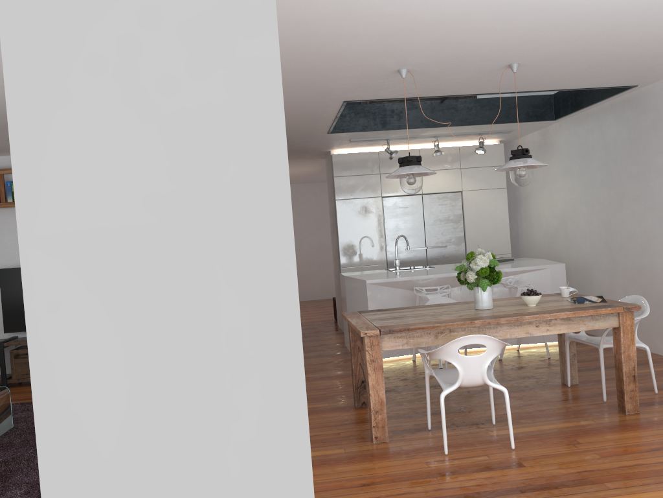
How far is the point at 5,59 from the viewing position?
164 cm

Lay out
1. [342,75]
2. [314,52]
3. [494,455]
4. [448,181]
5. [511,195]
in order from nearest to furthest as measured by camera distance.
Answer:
[494,455], [314,52], [342,75], [448,181], [511,195]

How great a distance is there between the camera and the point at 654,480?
9.50 feet

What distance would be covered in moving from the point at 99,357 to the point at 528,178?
3.36 metres

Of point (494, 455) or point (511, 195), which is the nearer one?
point (494, 455)

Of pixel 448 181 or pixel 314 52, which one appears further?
pixel 448 181

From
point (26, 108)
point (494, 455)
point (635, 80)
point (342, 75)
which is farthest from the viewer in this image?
point (635, 80)

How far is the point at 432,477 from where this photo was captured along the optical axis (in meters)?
3.13

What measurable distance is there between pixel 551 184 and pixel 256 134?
6.27 m

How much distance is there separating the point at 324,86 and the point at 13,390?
14.8 ft

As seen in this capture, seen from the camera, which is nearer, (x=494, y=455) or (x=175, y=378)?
(x=175, y=378)

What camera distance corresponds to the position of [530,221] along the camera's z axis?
789 centimetres

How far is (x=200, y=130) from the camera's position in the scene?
170 cm

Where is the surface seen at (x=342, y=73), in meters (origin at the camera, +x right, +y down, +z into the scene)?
(0.08, -1.26, 4.12)

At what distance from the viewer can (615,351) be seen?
393 centimetres

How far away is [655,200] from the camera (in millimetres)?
5300

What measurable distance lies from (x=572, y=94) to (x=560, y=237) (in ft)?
5.74

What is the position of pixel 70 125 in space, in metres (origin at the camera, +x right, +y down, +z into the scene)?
(-0.75, -0.36, 1.66)

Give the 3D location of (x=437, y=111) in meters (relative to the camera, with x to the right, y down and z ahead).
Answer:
(1.22, -1.58, 6.60)

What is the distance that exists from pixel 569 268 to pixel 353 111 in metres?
3.21

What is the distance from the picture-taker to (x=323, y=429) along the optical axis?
4.04m

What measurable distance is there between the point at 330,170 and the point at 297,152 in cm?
55

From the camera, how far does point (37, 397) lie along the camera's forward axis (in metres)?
1.66
